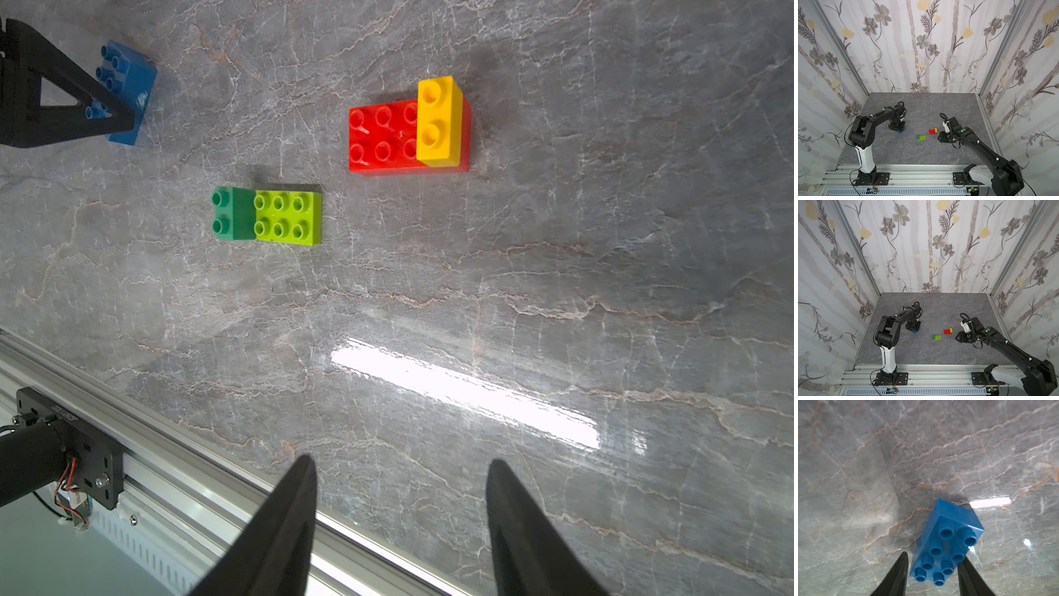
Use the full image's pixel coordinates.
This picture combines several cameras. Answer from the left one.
The yellow brick seen at 438,120 lies roughly 5 in from the fingertips.
To line up with the dark-green brick seen at 230,214, the gripper must shift left.
Seen from the wrist camera, the red brick seen at 383,138 sits off the gripper axis vertically, at 3 in up.
The distance from the fingertips to the lime brick seen at 288,218 is 7 in.
The estimated depth of the red brick seen at 383,138 from the camera is 7 in.
